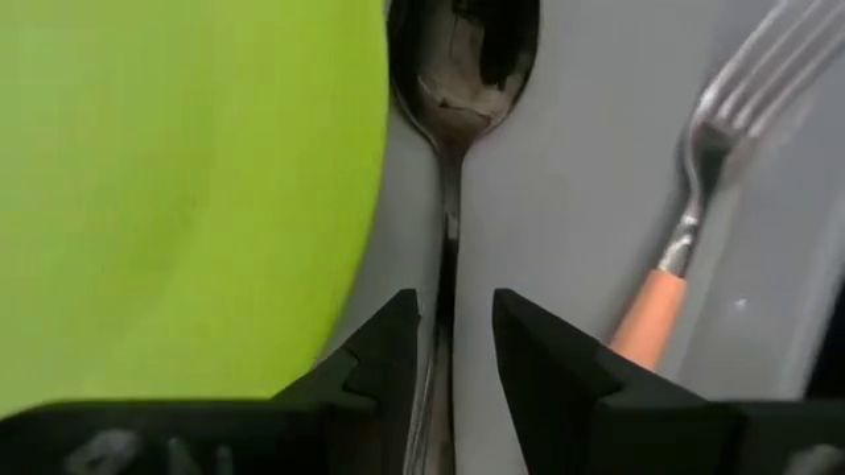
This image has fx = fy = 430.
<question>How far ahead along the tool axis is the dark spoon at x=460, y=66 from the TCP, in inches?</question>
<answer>1.3 in</answer>
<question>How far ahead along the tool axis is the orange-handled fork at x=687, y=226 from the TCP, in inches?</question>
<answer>1.0 in</answer>
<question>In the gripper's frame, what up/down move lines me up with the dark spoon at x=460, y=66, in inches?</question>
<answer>up: 2.3 in</answer>
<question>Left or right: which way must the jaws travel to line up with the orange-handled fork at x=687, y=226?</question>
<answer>right</answer>
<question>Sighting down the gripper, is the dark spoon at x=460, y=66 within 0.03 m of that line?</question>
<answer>no</answer>
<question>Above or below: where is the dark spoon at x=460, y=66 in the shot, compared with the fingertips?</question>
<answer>above</answer>
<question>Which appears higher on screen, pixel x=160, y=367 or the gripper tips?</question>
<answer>the gripper tips</answer>
